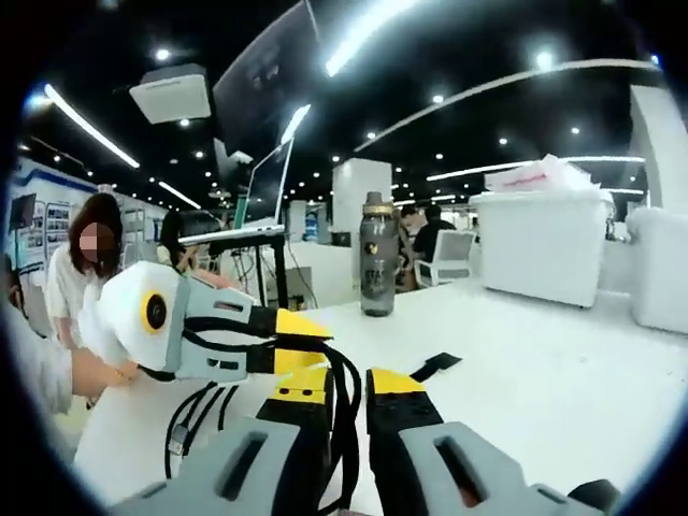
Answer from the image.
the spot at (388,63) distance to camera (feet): 6.7
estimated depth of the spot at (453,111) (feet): 9.5
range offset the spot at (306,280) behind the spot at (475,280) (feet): 4.2
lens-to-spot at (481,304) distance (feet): 1.6
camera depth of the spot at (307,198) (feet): 18.3
